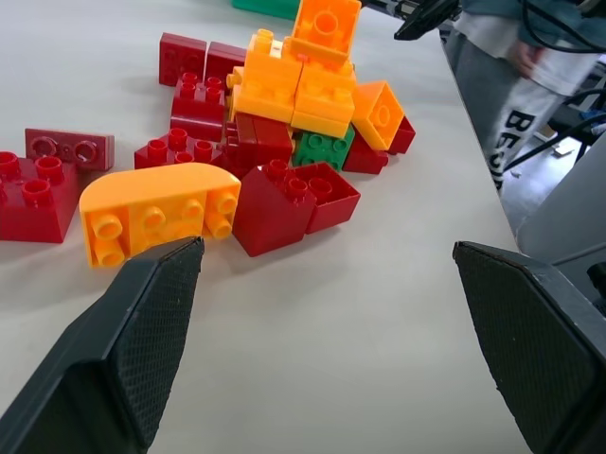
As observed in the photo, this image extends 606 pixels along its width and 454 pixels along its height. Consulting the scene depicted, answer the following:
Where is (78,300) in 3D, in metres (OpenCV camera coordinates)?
(-0.086, 0.027, 0.141)

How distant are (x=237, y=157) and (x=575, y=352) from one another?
0.539ft

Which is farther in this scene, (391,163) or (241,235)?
(391,163)

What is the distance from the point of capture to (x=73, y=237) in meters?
0.160

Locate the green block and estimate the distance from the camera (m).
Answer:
[322, 149], 0.226 m

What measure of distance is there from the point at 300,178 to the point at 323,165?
0.020 meters

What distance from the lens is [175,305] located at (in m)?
0.082

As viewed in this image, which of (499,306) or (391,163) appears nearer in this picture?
(499,306)

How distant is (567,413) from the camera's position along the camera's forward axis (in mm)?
61

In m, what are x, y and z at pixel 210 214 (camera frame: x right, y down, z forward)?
(-0.039, -0.006, 0.159)

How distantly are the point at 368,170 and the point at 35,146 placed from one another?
0.628 ft

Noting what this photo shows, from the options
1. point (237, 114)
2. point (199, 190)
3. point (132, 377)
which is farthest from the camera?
point (237, 114)

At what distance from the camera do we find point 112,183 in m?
0.135

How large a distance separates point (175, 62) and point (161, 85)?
23 mm

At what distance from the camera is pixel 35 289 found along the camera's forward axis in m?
0.140

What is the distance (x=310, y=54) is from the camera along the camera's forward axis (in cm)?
20.4

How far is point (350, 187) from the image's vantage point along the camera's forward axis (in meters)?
0.199

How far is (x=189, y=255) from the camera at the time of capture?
0.091 m
